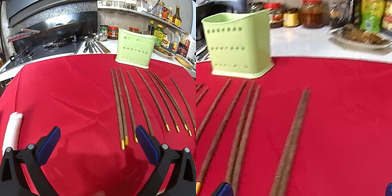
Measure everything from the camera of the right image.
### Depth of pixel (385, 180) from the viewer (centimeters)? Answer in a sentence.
In this image, the depth of pixel (385, 180) is roughly 18.5 cm.

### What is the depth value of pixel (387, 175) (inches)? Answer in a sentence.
The z-distance from the camera to pixel (387, 175) is 7.5 in.

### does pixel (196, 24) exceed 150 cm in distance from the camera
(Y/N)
N.

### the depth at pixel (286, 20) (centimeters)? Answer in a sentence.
The distance between the lens and pixel (286, 20) is 79.1 cm.

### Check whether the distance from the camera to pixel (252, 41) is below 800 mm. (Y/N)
Y.

